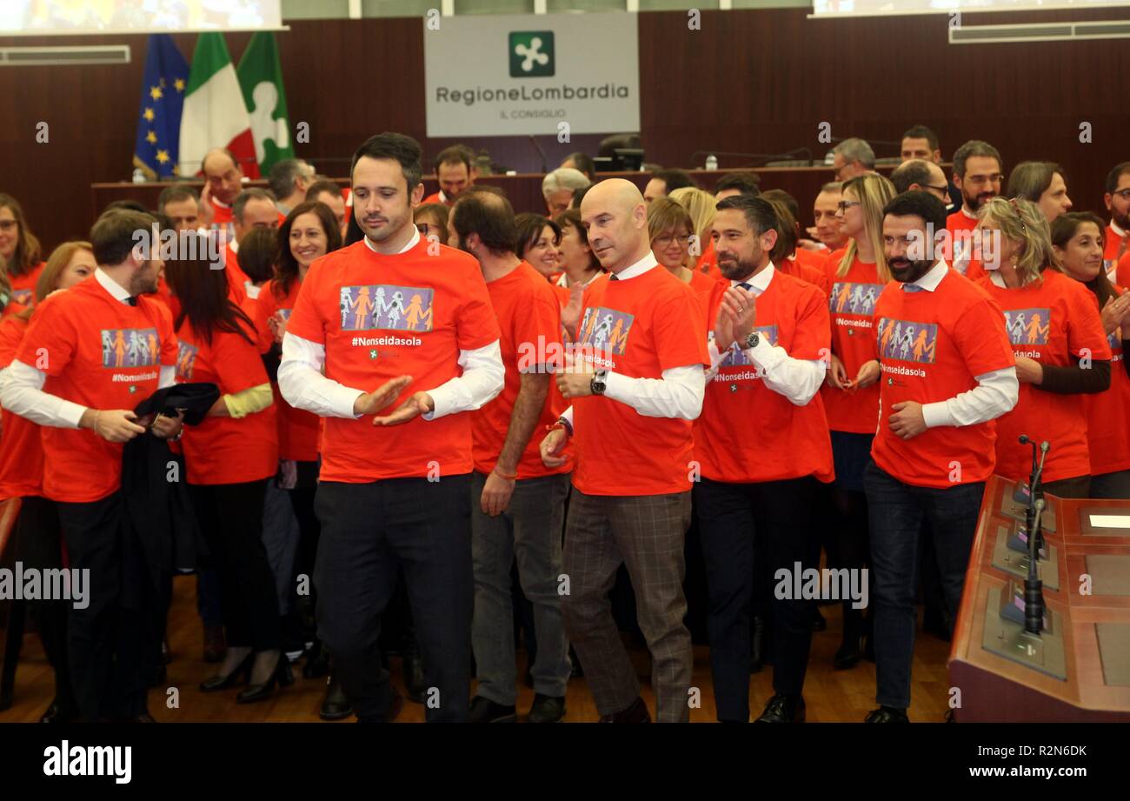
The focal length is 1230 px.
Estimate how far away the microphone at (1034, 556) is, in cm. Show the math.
Opposite edges: (1035, 496), (1034, 636)
Real span across the view ~ 25.8 cm
Span in the image = sqrt((1035 - 1034)**2 + (636 - 496)**2) = 140 px
Depth = focal length * real span / span in the image = 1230 * 25.8 / 140 = 226.7 cm
